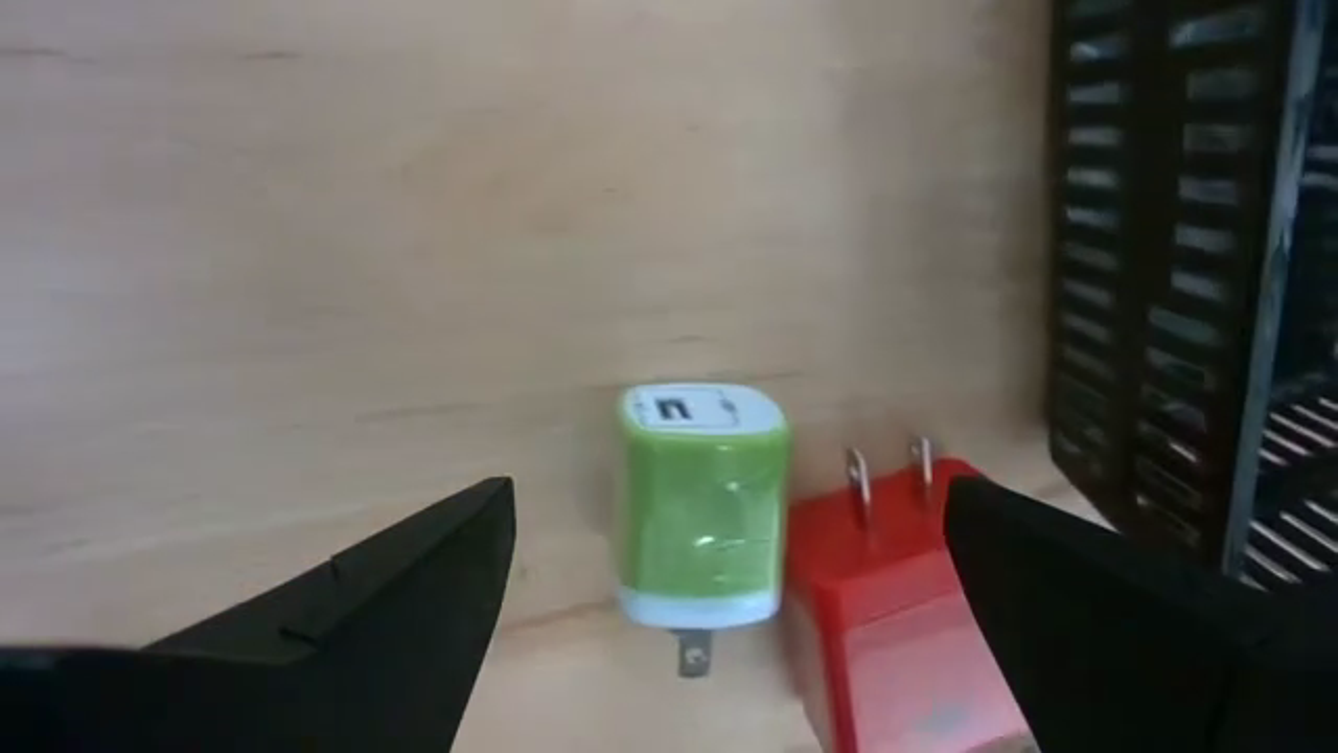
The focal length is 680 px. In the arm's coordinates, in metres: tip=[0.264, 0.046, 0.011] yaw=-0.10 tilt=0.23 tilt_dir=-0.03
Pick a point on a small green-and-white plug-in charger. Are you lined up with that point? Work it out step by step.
Small green-and-white plug-in charger: pixel (703, 500)
Where the gripper would land: (737, 501)
Error right in the image ≈ -0.006 m
Error up in the image ≈ 0.003 m
Image right, in the arm's axes = (cos(yaw), sin(yaw)) = (cos(-0.10), sin(-0.10)) = (0.995, -0.100)
Image up, in the arm's axes = (-sin(yaw), cos(yaw)) = (0.100, 0.995)
Move = error right × image right + error up × image up = -0.006 × (0.995, -0.100) + 0.003 × (0.100, 0.995) = (-0.006, 0.004) m
Target = tip + move = (0.264, 0.046) + (-0.006, 0.004) = (0.258, 0.050) m
Distance to move = √((-0.006)² + 0.004²) = 0.007 m
Lined up (within 0.02 m)? 0.007 < 0.02, so yes
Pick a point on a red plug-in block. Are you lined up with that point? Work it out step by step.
Red plug-in block: pixel (902, 607)
Where the gripper would land: (737, 501)
Error right in the image ≈ 0.032 m
Error up in the image ≈ -0.025 m
Image right, in the arm's axes = (cos(yaw), sin(yaw)) = (cos(-0.10), sin(-0.10)) = (0.995, -0.100)
Image up, in the arm's axes = (-sin(yaw), cos(yaw)) = (0.100, 0.995)
Move = error right × image right + error up × image up = 0.032 × (0.995, -0.100) + (-0.025) × (0.100, 0.995) = (0.029, -0.028) m
Target = tip + move = (0.264, 0.046) + (0.029, -0.028) = (0.293, 0.018) m
Distance to move = √(0.029² + (-0.028)²) = 0.040 m
Lined up (within 0.02 m)? 0.040 ≥ 0.02, so no
